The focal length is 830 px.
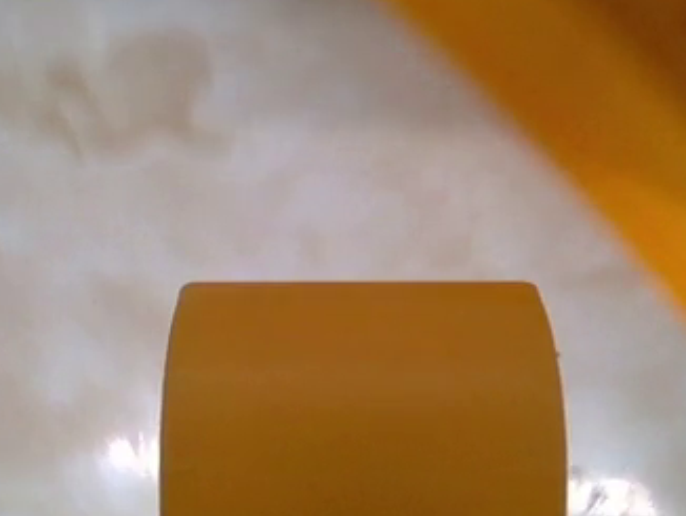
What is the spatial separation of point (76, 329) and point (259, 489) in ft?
0.488

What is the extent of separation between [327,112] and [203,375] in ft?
0.396

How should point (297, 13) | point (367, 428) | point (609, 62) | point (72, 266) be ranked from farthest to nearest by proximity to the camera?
1. point (72, 266)
2. point (297, 13)
3. point (609, 62)
4. point (367, 428)

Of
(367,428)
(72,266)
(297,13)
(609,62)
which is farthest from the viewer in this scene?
(72,266)

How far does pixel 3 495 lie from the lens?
0.722ft

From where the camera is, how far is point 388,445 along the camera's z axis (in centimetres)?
6.8

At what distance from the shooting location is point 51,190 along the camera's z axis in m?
0.196

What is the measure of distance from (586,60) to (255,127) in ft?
0.261

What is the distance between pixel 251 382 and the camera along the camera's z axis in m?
0.069

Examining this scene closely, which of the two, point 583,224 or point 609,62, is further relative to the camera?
point 583,224

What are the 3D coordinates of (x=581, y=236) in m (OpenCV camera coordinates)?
(0.052, -0.005, 0.181)

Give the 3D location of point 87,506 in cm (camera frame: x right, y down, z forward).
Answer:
(-6.8, 6.6, 21.7)

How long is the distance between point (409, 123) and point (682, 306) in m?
0.068

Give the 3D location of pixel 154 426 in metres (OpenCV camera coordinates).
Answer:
(-0.048, 0.043, 0.208)

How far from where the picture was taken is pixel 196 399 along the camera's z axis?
2.70 inches

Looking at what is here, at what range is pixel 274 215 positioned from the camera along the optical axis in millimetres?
190

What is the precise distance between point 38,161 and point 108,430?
0.070 meters

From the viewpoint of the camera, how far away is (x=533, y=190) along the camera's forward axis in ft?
0.591

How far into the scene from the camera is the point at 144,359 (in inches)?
8.03

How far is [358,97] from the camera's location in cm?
18.1

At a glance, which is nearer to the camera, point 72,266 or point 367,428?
point 367,428

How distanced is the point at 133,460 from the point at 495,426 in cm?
16.2

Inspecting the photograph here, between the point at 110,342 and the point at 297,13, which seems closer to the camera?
the point at 297,13
